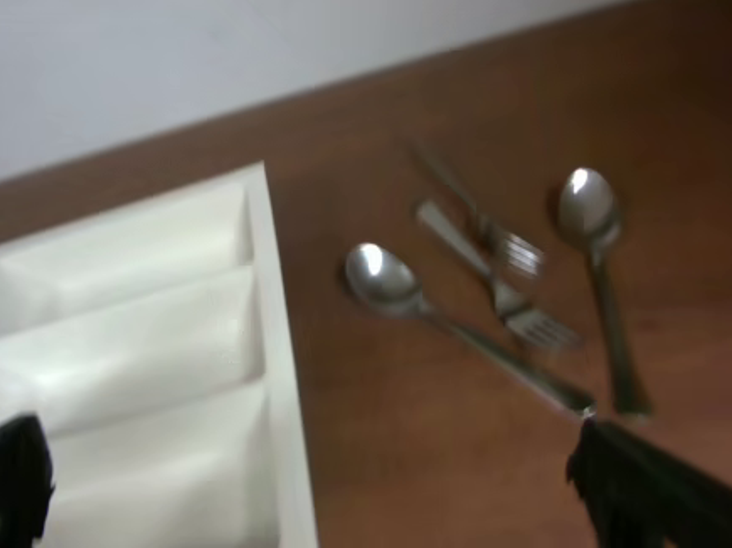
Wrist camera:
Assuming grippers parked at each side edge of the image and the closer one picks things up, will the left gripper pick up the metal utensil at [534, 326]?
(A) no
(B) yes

A

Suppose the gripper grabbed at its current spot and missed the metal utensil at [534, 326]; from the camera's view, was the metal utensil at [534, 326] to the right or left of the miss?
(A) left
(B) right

B

